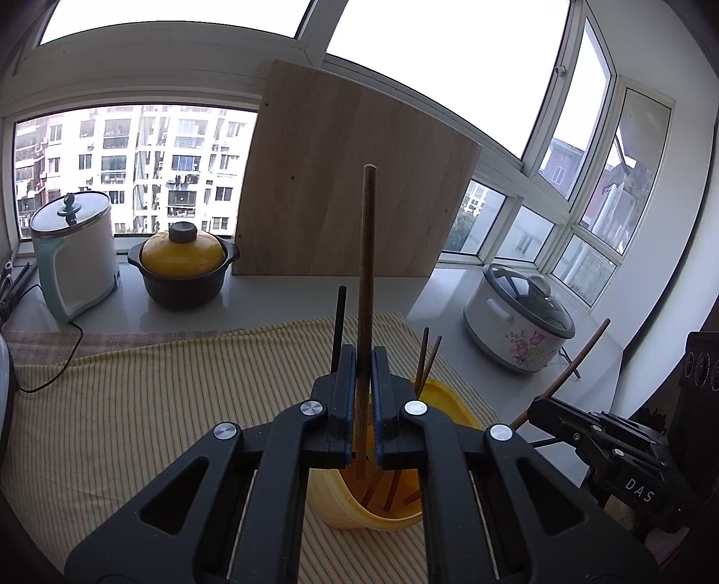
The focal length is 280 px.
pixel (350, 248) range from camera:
621 mm
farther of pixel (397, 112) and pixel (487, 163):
pixel (487, 163)
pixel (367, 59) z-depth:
465 mm
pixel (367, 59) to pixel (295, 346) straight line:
608 mm
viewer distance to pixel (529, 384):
530 mm
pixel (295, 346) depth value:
411 mm
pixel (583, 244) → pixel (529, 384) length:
1412 mm
